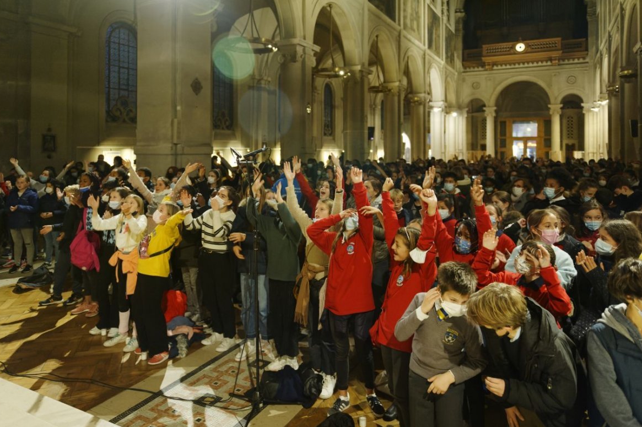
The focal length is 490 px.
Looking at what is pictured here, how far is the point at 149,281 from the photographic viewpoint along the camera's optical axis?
190 inches

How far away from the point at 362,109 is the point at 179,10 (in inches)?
354

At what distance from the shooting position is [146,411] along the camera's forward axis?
3896 millimetres

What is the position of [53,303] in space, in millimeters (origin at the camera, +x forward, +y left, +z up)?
(6609, 3588, -1213)

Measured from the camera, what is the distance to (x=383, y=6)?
19551 mm

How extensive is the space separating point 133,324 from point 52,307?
1.64 meters

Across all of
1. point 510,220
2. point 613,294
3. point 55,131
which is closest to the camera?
point 613,294

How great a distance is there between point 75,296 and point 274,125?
46.1 feet

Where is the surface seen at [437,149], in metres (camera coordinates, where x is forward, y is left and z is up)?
(29.00, -6.85, 3.77)

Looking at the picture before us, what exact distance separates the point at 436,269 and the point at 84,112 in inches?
497

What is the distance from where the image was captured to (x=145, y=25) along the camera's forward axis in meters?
9.50

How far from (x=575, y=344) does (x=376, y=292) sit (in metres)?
1.98

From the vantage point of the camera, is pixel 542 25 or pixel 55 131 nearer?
pixel 55 131

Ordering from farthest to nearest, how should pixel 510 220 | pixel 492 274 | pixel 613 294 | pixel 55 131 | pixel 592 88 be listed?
pixel 592 88 → pixel 55 131 → pixel 510 220 → pixel 492 274 → pixel 613 294

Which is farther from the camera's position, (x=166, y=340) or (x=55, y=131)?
(x=55, y=131)

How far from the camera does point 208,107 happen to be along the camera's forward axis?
9994mm

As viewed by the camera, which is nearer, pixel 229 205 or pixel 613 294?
pixel 613 294

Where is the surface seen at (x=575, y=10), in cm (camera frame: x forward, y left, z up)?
(3318, -1712, 1370)

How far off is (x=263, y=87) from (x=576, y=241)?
55.8 ft

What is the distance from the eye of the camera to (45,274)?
7.42 metres

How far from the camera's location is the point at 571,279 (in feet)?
10.9

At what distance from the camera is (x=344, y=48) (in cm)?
1701

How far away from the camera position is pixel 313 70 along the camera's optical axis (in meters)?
15.5
